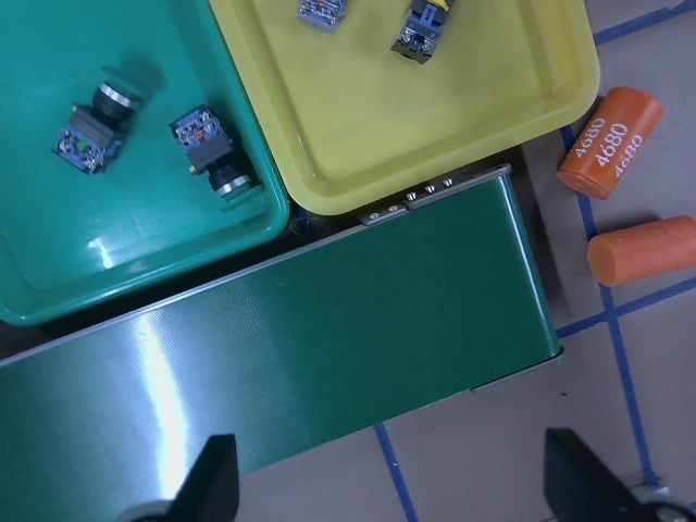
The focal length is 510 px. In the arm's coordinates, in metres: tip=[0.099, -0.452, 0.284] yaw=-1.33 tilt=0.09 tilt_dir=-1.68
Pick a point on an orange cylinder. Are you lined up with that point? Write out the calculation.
Orange cylinder: at (620, 127)
Going straight down, the gripper lands at: (341, 299)
Gap right in the image ≈ 0.224 m
Gap up in the image ≈ 0.123 m
Image right, in the arm's axes = (cos(yaw), sin(yaw)) = (cos(-1.33), sin(-1.33)) = (0.238, -0.971)
Image up, in the arm's axes = (-sin(yaw), cos(yaw)) = (0.971, 0.238)
Move = gap right * image right + gap up * image up = 0.224 * (0.238, -0.971) + 0.123 * (0.971, 0.238) = (0.173, -0.188) m
New position = tip + move = (0.099, -0.452) + (0.173, -0.188) = (0.272, -0.640) m
Distance to move = sqrt(0.173^2 + (-0.188)^2) = 0.255 m
Lined up (within 0.02 m)? 0.255 >= 0.02, so no
